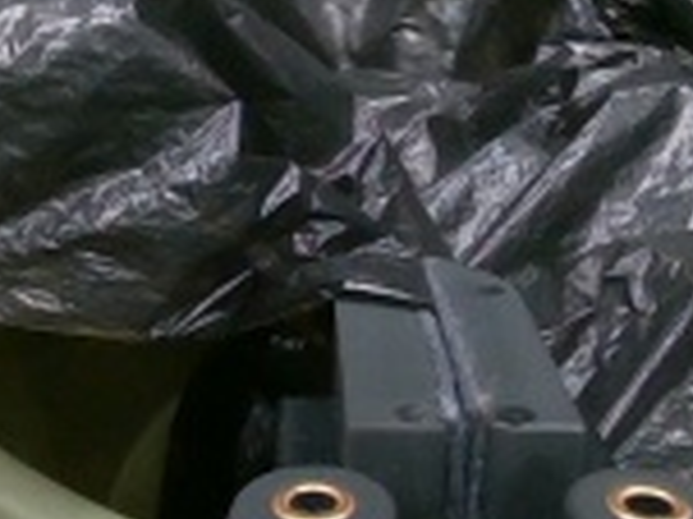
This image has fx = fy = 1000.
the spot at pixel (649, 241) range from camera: 13.9 cm
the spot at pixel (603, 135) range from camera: 15.6 cm
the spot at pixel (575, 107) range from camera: 16.4 cm
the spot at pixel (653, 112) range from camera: 16.1 cm
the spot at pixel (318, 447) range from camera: 9.2 cm
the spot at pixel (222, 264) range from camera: 10.7 cm
